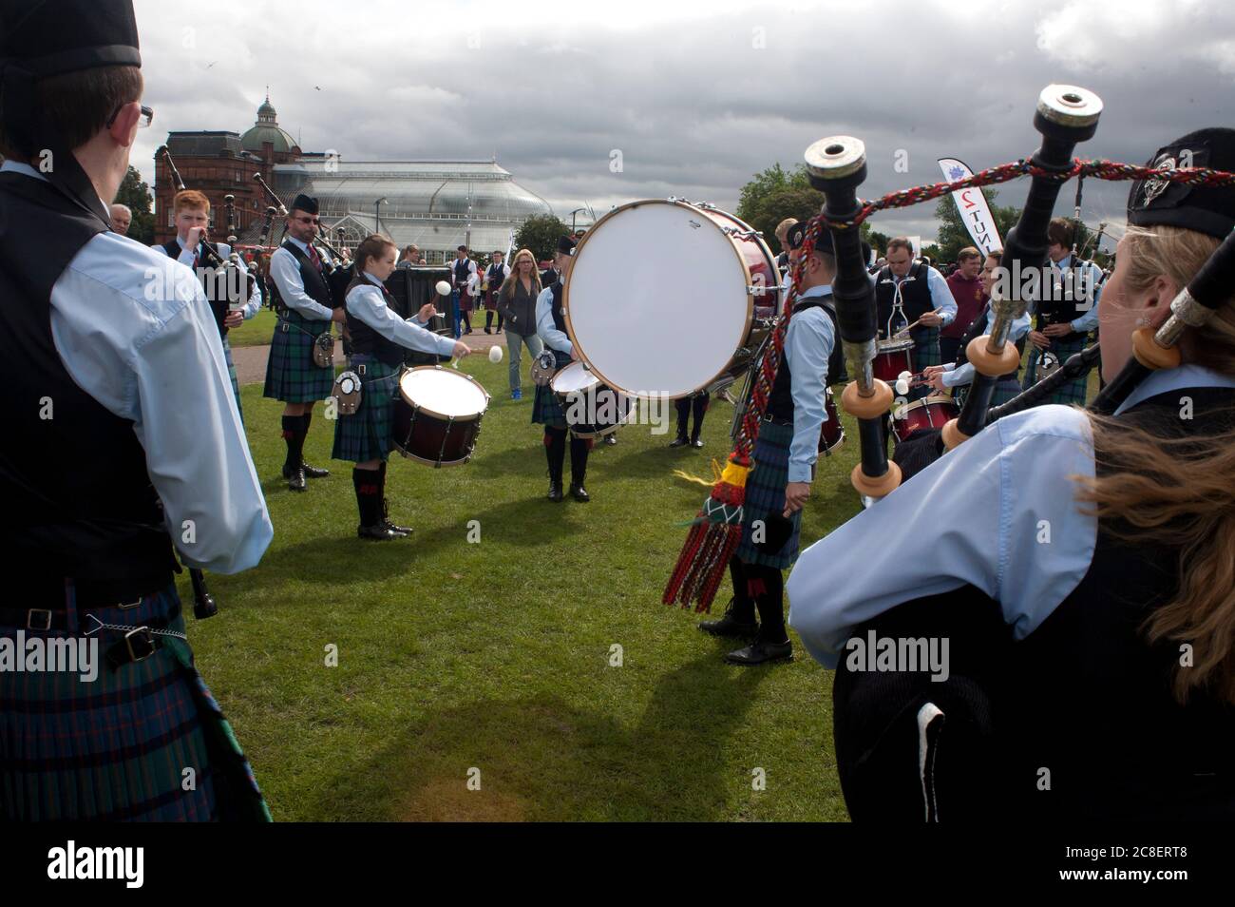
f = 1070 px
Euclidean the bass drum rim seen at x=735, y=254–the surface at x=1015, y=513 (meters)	2.0
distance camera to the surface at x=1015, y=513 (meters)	1.7
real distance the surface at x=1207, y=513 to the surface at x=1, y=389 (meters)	2.2
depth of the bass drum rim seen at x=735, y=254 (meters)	3.5
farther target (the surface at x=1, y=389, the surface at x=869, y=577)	surface at x=1, y=389
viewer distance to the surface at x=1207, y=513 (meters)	1.7
